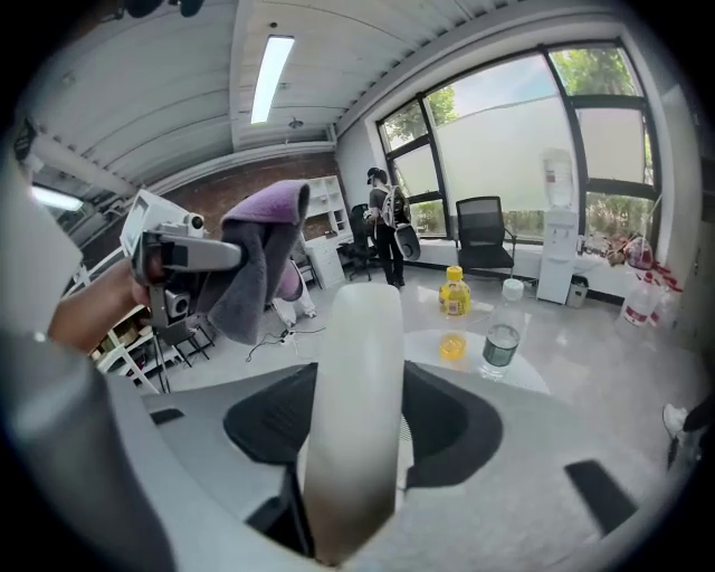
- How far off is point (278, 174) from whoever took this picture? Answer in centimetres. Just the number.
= 271.4
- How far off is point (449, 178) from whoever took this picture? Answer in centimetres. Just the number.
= 198.9
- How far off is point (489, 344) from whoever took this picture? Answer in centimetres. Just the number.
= 26.0
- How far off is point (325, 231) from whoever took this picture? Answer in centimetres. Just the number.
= 342.8
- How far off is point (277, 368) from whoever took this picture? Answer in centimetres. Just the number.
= 140.9
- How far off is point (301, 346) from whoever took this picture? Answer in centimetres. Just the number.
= 164.1
